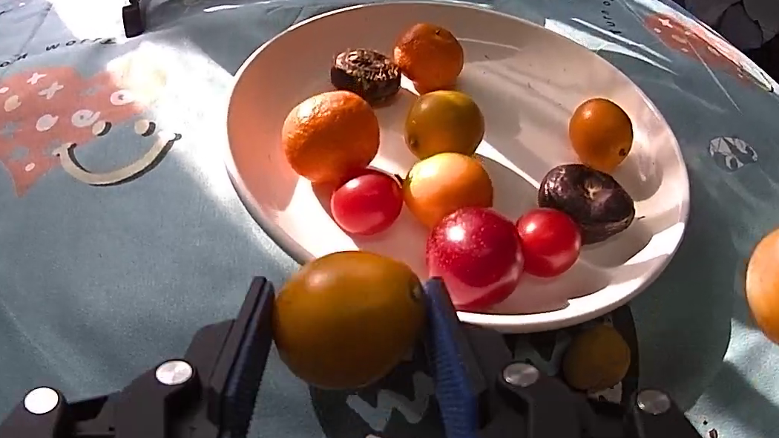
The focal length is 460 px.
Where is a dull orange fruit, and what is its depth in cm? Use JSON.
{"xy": [348, 318], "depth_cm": 10.0}
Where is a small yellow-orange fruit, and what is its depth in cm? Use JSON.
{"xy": [595, 358], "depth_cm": 14.7}
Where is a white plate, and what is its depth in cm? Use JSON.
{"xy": [654, 146], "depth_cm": 22.6}
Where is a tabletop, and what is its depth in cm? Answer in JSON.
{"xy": [12, 265], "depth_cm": 18.4}
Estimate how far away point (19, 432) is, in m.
0.053
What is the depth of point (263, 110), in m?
0.249
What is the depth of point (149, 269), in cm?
19.4
